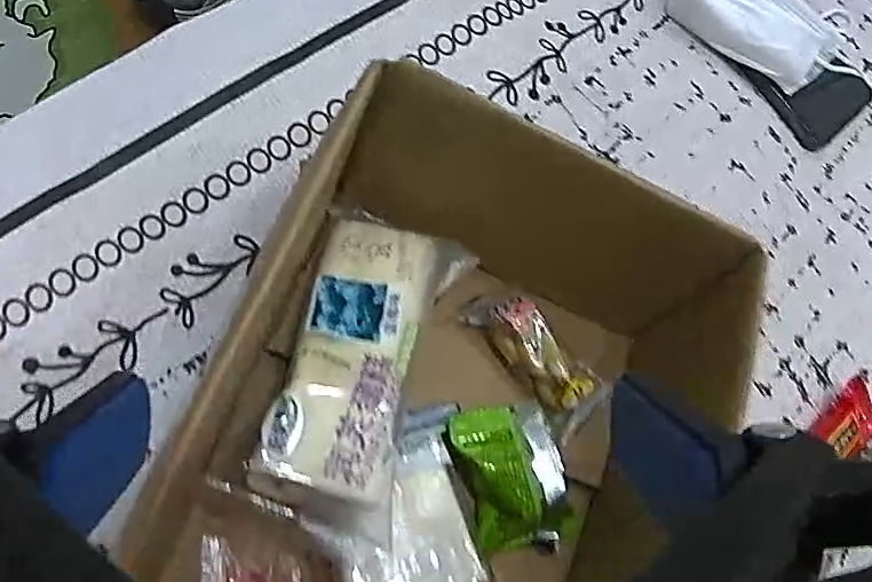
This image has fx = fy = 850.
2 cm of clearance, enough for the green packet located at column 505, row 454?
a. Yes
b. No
b. No
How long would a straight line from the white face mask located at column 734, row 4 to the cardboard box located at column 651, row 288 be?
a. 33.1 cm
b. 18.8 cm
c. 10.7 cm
b. 18.8 cm
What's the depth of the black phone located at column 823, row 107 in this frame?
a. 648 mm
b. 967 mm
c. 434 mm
c. 434 mm
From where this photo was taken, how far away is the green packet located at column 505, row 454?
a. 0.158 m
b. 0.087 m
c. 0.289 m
c. 0.289 m
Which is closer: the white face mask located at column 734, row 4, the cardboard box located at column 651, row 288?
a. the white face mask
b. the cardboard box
b. the cardboard box
